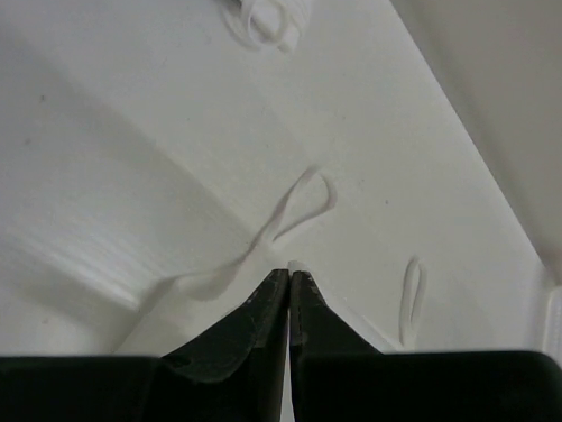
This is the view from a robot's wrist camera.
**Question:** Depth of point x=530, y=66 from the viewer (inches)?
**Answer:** 19.4 inches.

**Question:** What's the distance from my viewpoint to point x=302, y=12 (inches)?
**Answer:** 13.4 inches.

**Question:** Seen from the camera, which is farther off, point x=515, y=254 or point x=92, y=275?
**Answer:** Point x=515, y=254.

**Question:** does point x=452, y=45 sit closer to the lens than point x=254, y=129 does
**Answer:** No.

